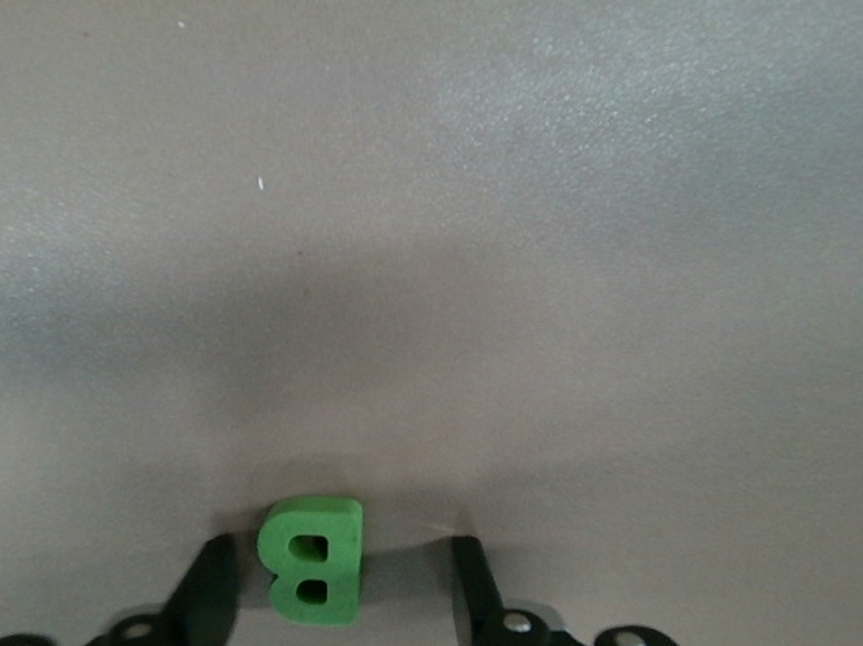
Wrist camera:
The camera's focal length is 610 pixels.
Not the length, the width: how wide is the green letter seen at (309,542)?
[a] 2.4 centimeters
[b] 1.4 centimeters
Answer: [a] 2.4 centimeters
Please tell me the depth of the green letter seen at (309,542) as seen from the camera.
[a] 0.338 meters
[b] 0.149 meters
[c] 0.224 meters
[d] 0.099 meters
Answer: [b] 0.149 meters
